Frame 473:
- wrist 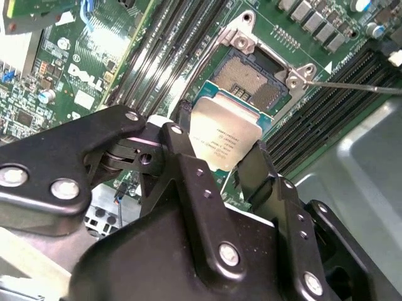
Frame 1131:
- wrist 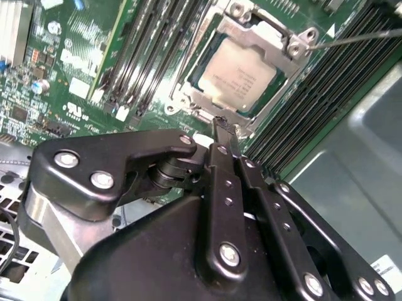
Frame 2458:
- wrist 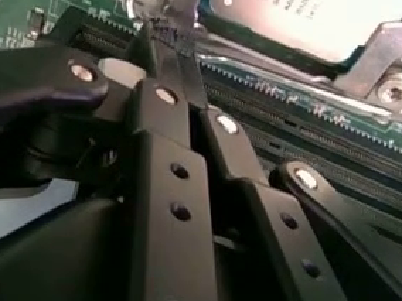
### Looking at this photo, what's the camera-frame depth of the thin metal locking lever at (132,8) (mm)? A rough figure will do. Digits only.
160

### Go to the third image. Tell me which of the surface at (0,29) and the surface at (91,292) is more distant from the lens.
surface at (0,29)

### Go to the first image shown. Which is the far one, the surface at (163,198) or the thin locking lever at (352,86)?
thin locking lever at (352,86)

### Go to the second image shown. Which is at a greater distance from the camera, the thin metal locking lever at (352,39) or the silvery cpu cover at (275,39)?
silvery cpu cover

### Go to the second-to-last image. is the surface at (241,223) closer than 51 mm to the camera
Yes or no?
no

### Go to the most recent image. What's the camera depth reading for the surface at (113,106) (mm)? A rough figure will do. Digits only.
118

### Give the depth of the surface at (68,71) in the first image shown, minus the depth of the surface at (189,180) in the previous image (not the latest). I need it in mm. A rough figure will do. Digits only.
62

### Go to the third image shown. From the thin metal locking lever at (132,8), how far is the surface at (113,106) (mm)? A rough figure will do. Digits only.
53

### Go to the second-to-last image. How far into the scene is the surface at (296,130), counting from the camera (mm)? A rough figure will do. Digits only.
197

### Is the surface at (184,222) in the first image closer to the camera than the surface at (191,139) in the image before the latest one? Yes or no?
yes

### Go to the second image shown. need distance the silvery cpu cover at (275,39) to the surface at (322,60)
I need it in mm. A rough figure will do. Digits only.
40

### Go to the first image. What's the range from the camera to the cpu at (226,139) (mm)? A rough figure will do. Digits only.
151

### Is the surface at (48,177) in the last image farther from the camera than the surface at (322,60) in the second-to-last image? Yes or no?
no

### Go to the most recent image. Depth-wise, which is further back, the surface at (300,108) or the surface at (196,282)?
surface at (300,108)

